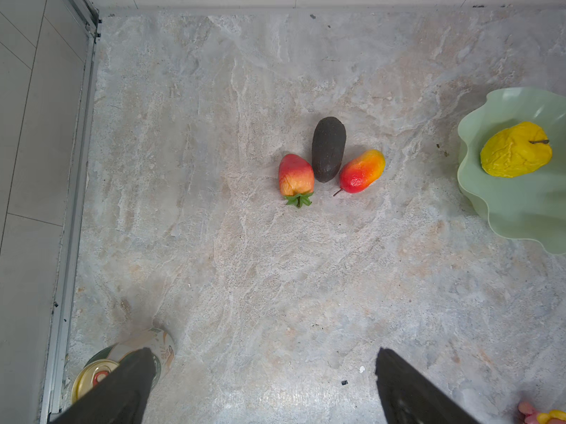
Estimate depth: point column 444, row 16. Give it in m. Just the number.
0.470
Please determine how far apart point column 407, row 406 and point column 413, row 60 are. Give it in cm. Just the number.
51.5
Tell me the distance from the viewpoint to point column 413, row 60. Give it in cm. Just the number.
44.5
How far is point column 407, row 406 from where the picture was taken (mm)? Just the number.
77
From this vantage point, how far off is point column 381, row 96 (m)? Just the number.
0.424
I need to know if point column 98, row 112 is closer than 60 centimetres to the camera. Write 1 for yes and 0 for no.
1
